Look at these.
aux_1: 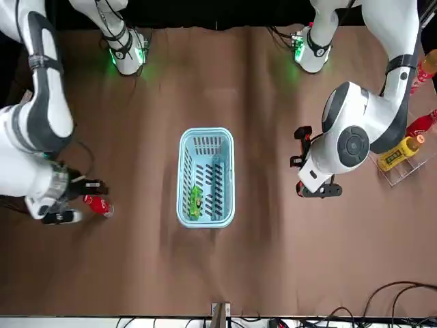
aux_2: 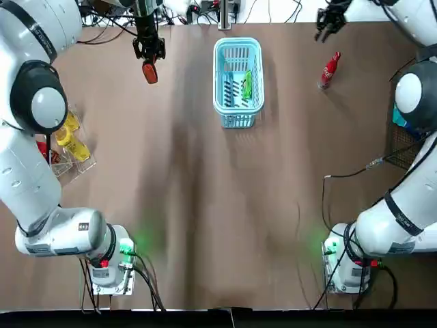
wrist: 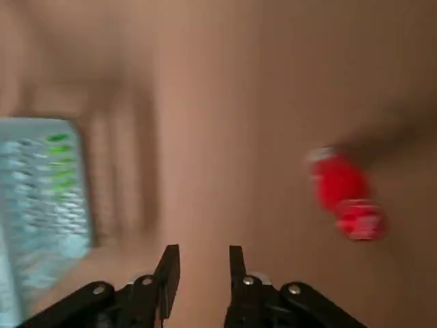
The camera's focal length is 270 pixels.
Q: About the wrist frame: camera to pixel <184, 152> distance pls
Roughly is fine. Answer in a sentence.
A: The estimated depth of pixel <184, 152> from the camera is 415 mm.
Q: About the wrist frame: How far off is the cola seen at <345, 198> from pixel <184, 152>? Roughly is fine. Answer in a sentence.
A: The 3D distance between pixel <184, 152> and the cola seen at <345, 198> comes to 249 mm.
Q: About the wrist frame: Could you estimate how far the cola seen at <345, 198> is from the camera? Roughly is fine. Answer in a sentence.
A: The photo places the cola seen at <345, 198> at a depth of 237 mm.
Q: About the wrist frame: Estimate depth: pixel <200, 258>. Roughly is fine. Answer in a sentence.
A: Looking through the camera, pixel <200, 258> is about 455 mm away.
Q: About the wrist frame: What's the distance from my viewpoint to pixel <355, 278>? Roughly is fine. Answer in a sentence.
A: From where the picture was taken, pixel <355, 278> is about 398 mm away.
